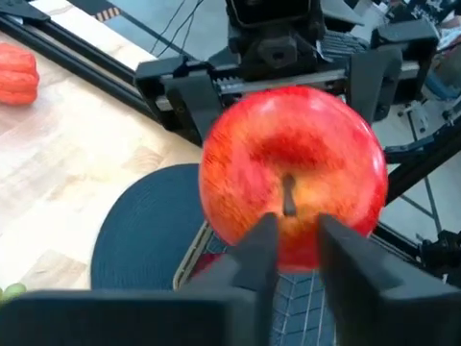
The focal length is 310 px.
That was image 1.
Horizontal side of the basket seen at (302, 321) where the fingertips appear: left
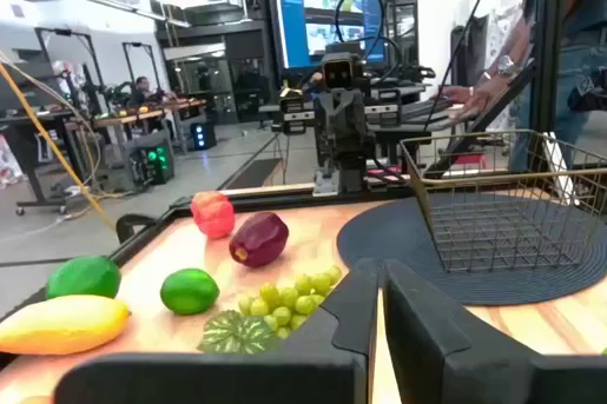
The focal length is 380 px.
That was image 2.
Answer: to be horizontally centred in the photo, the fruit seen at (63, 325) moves right.
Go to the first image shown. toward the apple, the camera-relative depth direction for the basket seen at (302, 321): closer
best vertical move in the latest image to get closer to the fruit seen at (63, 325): down
